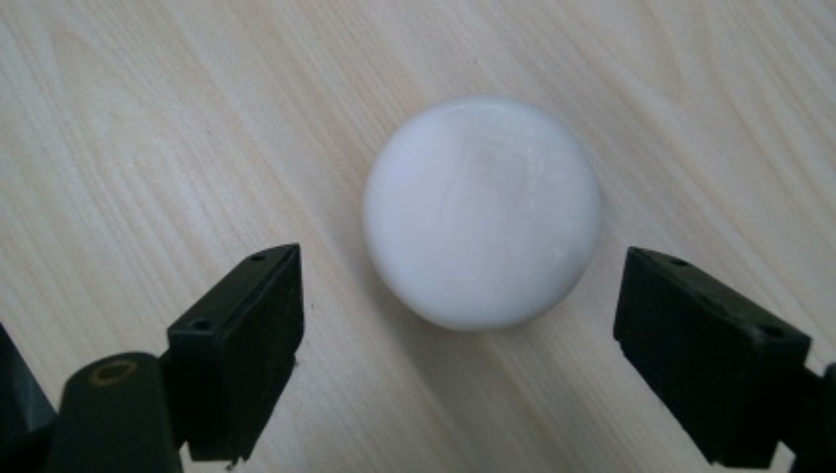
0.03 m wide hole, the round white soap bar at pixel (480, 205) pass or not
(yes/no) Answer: no
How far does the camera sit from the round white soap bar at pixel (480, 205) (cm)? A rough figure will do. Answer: Approximately 11 cm.
